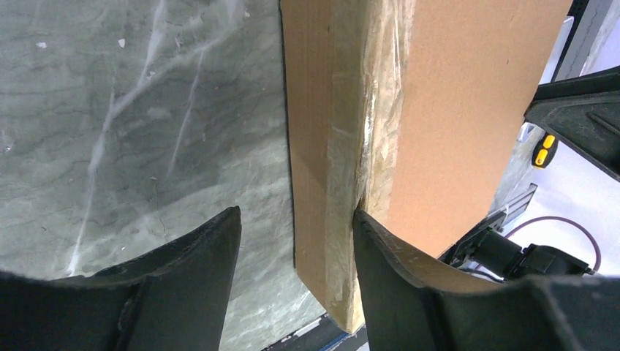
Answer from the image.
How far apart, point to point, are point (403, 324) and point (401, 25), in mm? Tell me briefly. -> roughly 99 millimeters
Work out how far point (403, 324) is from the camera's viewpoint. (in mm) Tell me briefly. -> The camera is 69 millimeters from point (403, 324).
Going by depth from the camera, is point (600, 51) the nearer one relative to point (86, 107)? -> No.
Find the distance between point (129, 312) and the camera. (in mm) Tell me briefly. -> It's 56 millimeters away.
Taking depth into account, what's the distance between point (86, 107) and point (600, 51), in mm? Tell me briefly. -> My estimate is 771 millimeters.
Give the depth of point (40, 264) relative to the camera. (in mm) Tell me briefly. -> Around 130 millimeters.
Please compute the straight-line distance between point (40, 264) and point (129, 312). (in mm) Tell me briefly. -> My estimate is 108 millimeters.
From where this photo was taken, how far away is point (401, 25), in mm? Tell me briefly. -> Approximately 114 millimeters.
